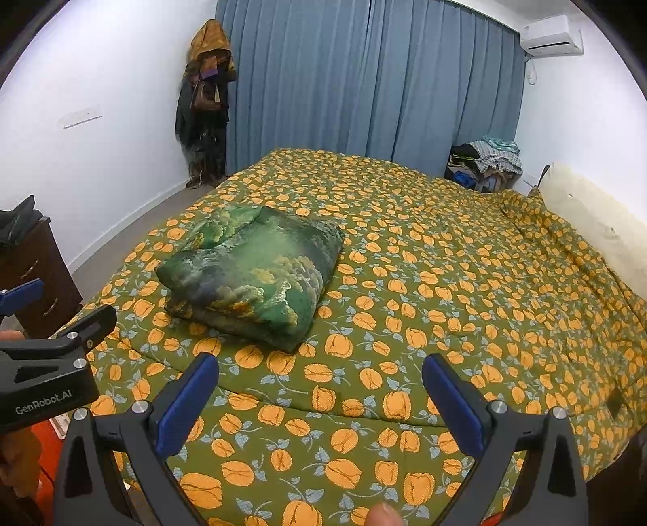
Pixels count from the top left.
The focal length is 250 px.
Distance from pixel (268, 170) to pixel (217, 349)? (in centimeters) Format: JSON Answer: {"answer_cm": 97.0}
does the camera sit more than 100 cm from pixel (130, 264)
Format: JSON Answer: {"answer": false}
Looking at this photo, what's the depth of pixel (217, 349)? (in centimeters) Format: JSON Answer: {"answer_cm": 37.4}
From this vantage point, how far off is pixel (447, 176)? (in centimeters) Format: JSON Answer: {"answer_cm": 205.6}
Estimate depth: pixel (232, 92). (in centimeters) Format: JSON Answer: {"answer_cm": 193.7}
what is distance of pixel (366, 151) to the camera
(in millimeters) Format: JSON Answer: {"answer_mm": 2196}
